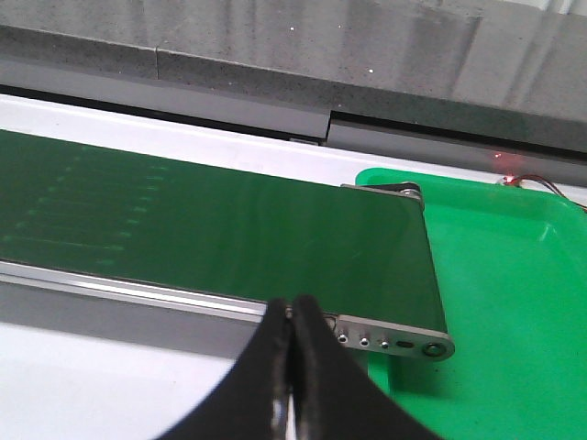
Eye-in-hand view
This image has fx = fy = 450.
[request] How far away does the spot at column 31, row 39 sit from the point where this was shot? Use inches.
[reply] 21.6in
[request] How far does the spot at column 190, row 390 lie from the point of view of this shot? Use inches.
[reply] 12.9in
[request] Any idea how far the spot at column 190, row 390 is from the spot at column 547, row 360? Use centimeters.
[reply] 29.2cm
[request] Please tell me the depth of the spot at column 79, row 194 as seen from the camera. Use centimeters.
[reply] 36.4cm
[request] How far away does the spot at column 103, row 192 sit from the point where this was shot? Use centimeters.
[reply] 37.0cm
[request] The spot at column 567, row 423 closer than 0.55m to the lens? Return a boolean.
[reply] true
